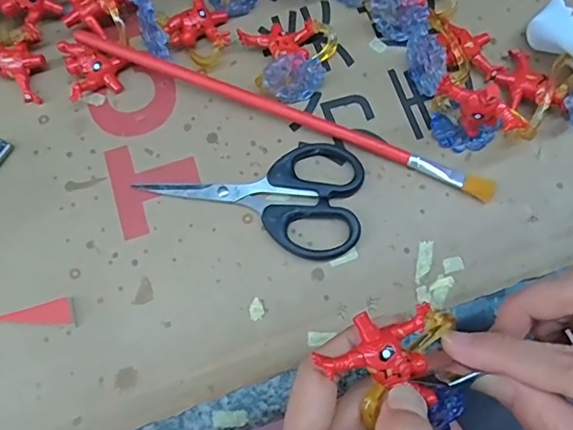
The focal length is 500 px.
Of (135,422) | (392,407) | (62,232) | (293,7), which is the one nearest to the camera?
(392,407)

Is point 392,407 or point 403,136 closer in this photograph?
point 392,407

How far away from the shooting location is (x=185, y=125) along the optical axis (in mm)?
305

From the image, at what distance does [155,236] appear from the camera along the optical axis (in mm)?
284

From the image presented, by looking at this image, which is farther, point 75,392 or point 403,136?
point 403,136

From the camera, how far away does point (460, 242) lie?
0.908 ft

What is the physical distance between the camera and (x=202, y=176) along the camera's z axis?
0.962 ft

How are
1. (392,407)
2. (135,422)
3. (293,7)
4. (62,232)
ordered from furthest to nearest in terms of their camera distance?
1. (293,7)
2. (62,232)
3. (135,422)
4. (392,407)

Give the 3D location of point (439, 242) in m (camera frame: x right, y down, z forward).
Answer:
(0.084, 0.015, 0.277)

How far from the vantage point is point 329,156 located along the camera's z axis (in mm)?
290

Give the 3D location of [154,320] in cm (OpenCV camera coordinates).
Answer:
(-7.0, 5.6, 27.0)

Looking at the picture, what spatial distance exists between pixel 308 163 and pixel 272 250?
5.6 cm

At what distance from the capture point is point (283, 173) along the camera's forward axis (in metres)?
0.284

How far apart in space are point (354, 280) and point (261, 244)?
55mm

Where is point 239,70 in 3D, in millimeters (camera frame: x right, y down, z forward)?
(-30, -91, 318)

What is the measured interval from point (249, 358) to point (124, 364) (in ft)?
0.216

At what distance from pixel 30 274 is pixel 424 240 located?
0.713 feet

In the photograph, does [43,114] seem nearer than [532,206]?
No

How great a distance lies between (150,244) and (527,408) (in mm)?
200

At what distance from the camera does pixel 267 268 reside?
0.278m

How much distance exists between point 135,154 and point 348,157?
0.412 feet

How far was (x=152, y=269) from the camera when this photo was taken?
0.279m

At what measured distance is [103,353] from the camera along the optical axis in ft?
0.875
